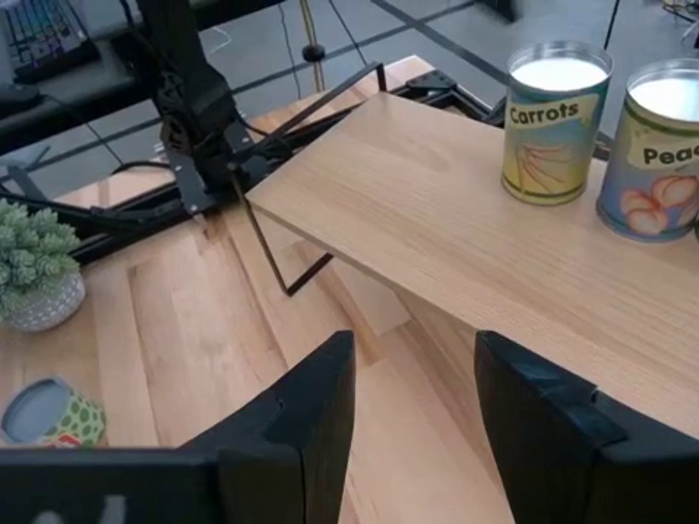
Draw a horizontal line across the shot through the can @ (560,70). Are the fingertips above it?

no

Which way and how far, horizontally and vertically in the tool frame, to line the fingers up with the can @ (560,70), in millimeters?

right 112 millimeters / up 67 millimeters

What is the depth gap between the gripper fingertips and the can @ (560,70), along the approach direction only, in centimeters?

24.8 centimeters

